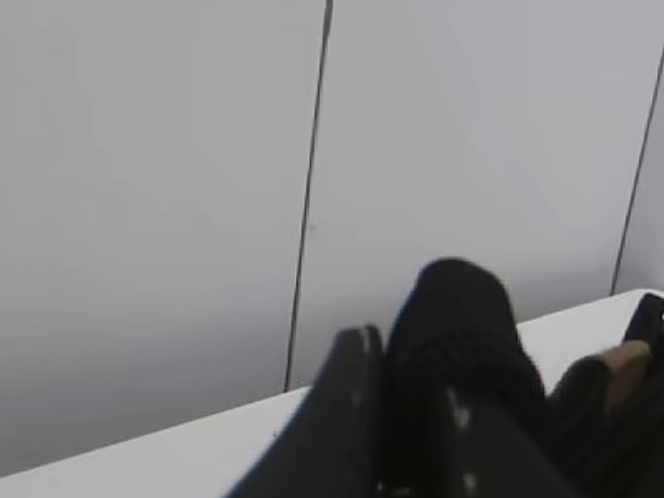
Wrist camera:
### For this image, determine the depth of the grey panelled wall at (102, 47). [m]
0.504 meters.

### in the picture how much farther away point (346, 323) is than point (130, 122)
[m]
0.168 meters.

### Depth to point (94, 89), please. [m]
0.511 meters.

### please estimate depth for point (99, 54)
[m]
0.504 meters.

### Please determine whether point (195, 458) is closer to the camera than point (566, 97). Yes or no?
Yes.

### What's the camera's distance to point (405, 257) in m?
0.704 meters.

